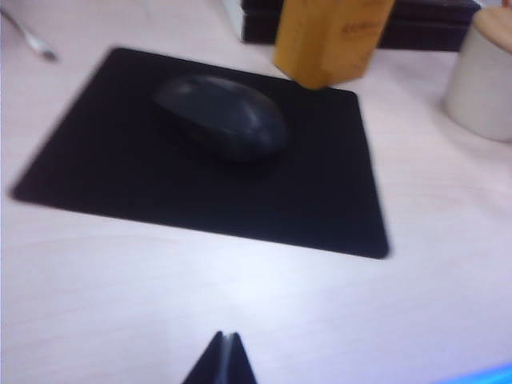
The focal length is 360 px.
For this frame, decide whether the end effector is aligned with the black mouse near (225, 116) to within 0.04 m. True or false? True
Along the approach vector, what's the offset from the TCP to the yellow tin near (332, 41)? [m] 0.259 m
How far is the black mouse near (225, 116) in front of your fingers, counting only the direction they point? [m] 0.160 m
